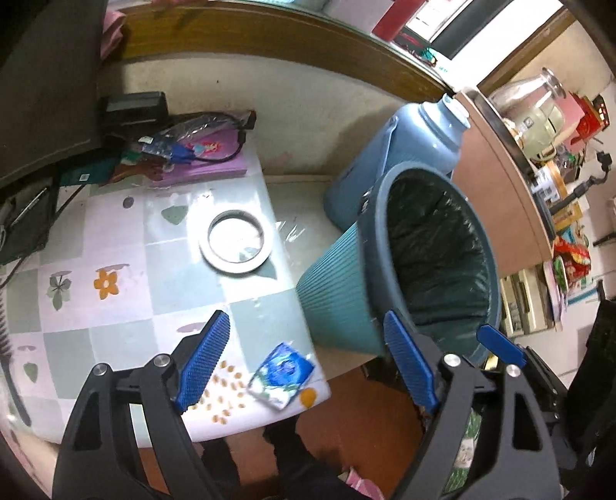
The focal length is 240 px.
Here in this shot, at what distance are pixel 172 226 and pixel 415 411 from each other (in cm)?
160.3

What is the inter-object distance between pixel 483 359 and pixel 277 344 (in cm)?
26.9

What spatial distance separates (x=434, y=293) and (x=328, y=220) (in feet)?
0.995

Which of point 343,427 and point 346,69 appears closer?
point 346,69

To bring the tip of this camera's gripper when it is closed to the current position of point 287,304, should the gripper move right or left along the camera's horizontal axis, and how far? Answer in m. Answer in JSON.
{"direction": "left", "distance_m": 0.025}

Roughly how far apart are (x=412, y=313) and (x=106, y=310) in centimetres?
49.7

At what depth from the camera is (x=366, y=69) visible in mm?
329

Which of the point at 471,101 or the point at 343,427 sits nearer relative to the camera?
the point at 471,101

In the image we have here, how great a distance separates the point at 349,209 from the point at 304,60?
1.066ft

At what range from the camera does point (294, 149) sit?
1.749 feet

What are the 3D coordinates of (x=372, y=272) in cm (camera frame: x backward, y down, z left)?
(-19.1, 1.8, -5.5)

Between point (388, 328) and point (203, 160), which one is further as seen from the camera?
point (203, 160)

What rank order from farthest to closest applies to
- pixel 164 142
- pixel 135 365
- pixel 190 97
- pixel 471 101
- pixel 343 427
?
pixel 343 427, pixel 471 101, pixel 190 97, pixel 164 142, pixel 135 365

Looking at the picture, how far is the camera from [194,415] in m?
0.214

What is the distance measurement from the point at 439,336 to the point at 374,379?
90.9cm

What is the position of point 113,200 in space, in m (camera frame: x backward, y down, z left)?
(-0.264, -0.076, 0.290)

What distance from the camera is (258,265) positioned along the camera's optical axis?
1.028 ft

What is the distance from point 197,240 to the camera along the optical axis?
30.1cm

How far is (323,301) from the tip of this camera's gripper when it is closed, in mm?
218

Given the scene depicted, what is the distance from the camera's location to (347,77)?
355 mm

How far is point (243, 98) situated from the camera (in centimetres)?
34.8

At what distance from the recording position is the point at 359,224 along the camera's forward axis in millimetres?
214

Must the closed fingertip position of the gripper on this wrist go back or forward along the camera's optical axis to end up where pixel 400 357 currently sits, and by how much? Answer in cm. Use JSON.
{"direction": "back", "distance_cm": 4.2}

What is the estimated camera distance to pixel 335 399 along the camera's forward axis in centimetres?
102.0

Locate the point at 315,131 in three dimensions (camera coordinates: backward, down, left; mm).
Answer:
(-490, -270, -20)

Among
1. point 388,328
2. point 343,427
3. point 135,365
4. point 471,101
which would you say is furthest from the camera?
point 343,427

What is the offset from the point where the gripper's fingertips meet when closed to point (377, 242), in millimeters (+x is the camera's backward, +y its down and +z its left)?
(-61, -42, -60)
